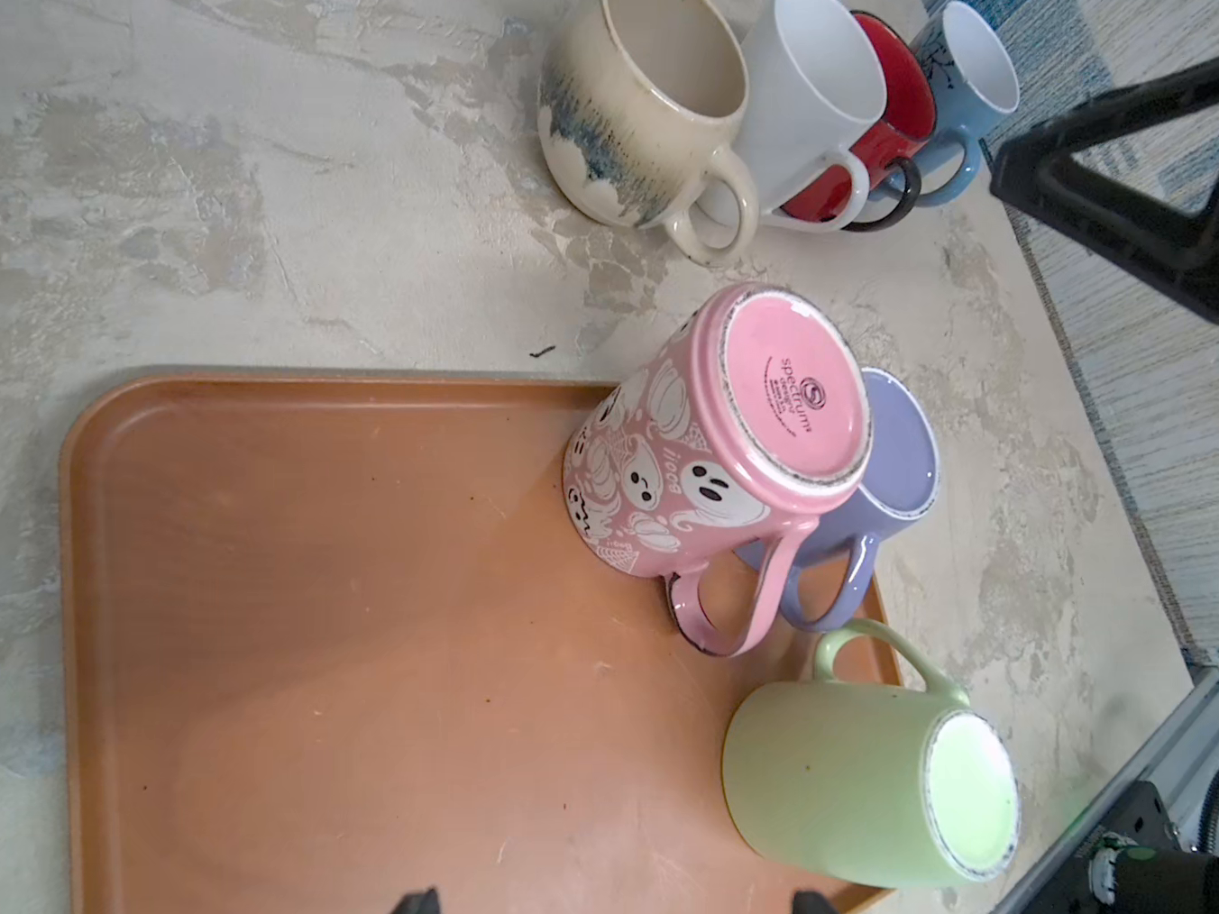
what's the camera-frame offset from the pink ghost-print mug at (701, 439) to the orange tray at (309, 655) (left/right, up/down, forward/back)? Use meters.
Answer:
left by 0.145 m / down by 0.074 m / forward by 0.025 m
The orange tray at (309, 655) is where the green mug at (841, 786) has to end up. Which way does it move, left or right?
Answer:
left
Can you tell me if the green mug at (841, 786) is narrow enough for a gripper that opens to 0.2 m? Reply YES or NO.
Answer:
YES
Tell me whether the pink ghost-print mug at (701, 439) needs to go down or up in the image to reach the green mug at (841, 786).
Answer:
down
